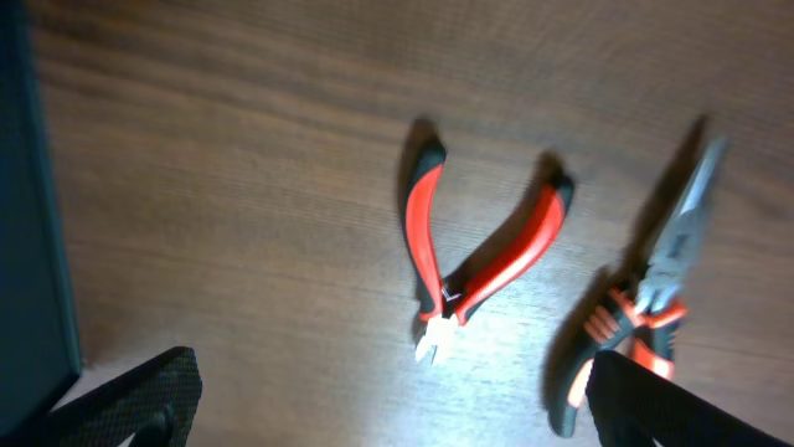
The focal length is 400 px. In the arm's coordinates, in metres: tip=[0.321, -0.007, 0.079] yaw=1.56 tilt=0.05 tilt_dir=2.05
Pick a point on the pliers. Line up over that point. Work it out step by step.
Pliers: pixel (448, 308)
Spot straight below the gripper: (386, 221)
Gap right in the image ≈ 0.028 m
Gap up in the image ≈ -0.041 m
Image right, in the arm's axes = (cos(yaw), sin(yaw)) = (cos(1.56), sin(1.56)) = (0.011, 1.000)
Image up, in the arm's axes = (-sin(yaw), cos(yaw)) = (-1.000, 0.011)
Move = gap right · image right + gap up · image up = 0.028 · (0.011, 1.000) + (-0.041) · (-1.000, 0.011) = (0.041, 0.028) m
Goal = tip + move = (0.321, -0.007) + (0.041, 0.028) = (0.362, 0.021) m
Distance to move = √(0.041² + 0.028²) = 0.050 m
Lined up to begin with (within 0.02 m)? 0.050 ≥ 0.02, so no
